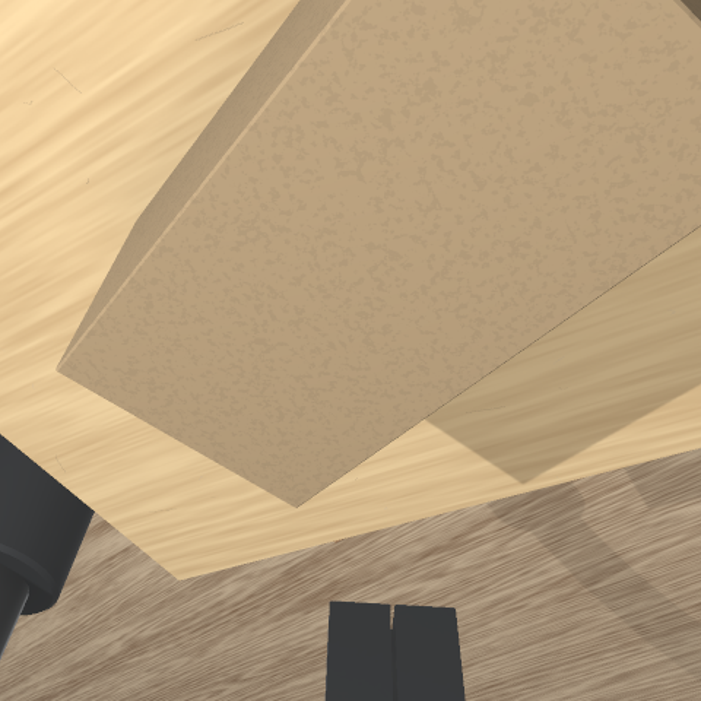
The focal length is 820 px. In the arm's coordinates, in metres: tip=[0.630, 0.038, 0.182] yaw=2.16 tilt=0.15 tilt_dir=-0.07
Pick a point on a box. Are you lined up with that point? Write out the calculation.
Box: at (418, 213)
Where the gripper would land: (425, 211)
Offset right in the picture ≈ -0.002 m
Offset up in the picture ≈ -0.001 m
Picture right, in the arm's axes = (cos(yaw), sin(yaw)) = (cos(2.16), sin(2.16)) = (-0.556, 0.831)
Picture up, in the arm's axes = (-sin(yaw), cos(yaw)) = (-0.831, -0.556)
Move = offset right * picture right + offset up * picture up = -0.002 * (-0.556, 0.831) + (-0.001) * (-0.831, -0.556) = (0.002, -0.001) m
New position = tip + move = (0.630, 0.038) + (0.002, -0.001) = (0.632, 0.037) m
Distance to move = sqrt(0.002^2 + (-0.001)^2) = 0.002 m
Lined up (within 0.02 m)? 0.002 < 0.02, so yes
